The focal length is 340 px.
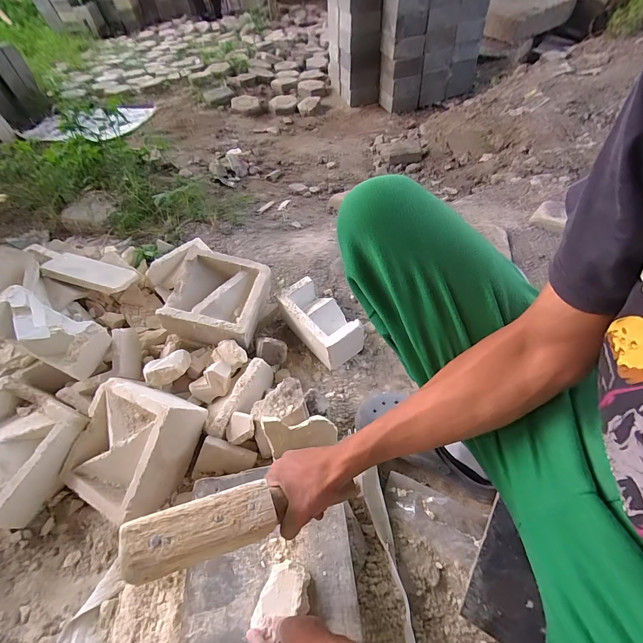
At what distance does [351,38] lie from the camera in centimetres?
219.2

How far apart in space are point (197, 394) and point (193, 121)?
193.5cm

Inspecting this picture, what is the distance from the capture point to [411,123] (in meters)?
2.103

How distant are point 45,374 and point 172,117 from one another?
1874mm

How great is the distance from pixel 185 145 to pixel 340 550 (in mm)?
2024

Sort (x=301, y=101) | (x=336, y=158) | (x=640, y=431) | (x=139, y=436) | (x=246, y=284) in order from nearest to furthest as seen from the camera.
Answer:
(x=640, y=431) < (x=139, y=436) < (x=246, y=284) < (x=336, y=158) < (x=301, y=101)

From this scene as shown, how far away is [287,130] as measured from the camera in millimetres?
2132

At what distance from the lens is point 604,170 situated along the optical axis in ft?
0.774

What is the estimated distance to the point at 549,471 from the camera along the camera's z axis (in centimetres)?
31.8

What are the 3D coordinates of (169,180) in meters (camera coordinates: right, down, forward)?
(-0.670, -0.621, 1.483)

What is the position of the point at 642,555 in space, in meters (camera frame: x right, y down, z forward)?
(0.241, 0.176, 0.253)

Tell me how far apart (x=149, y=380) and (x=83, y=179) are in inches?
40.61

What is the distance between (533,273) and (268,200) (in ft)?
3.976

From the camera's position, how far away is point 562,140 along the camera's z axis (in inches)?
48.92

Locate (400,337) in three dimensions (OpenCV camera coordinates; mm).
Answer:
(96, 20, 410)

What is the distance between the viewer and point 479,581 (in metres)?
0.410

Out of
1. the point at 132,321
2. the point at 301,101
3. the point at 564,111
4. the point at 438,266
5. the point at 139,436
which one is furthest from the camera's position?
the point at 301,101

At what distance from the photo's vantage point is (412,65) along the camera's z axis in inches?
83.59

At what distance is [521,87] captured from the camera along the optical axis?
1519 mm

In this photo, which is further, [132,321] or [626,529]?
[132,321]

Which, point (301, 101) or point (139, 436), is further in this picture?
point (301, 101)

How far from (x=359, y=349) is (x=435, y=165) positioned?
1.290m

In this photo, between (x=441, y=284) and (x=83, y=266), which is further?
(x=83, y=266)
